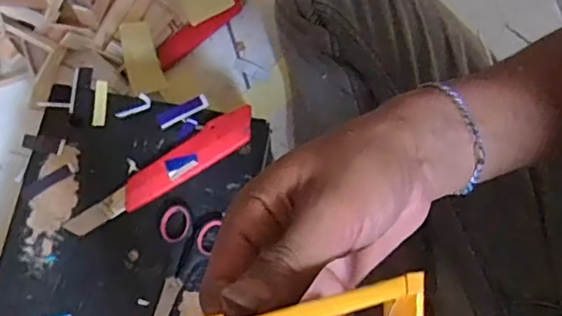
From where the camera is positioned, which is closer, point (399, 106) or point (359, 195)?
point (359, 195)

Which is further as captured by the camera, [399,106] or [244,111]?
[244,111]

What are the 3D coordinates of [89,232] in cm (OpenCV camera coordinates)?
(-16.3, 6.4, 49.1)

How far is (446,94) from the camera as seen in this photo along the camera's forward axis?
0.296 m

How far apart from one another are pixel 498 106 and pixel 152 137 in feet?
1.012

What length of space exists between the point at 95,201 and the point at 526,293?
372mm

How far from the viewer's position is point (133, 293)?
477 millimetres

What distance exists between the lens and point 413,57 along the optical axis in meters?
0.537

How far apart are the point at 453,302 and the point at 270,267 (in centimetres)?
41.9

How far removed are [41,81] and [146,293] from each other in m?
0.292

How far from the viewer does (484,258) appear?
0.494 meters

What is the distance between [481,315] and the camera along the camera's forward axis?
0.572m

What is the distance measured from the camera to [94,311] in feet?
1.556

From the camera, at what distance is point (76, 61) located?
65.5cm

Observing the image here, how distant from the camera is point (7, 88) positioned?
647mm

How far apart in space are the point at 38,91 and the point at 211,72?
19.2cm

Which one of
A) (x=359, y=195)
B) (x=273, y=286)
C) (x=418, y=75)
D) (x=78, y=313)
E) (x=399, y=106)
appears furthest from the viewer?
(x=418, y=75)

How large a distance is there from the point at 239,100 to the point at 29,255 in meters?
0.291

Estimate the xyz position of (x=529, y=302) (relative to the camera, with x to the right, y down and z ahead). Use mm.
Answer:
(204, 119, 472)

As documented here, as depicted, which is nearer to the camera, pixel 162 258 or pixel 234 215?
pixel 234 215

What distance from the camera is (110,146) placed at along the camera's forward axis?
1.675 feet

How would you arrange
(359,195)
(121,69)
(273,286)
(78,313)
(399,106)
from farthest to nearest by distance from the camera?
(121,69) → (78,313) → (399,106) → (359,195) → (273,286)

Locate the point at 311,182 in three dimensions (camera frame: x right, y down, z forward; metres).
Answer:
(0.013, 0.010, 0.236)
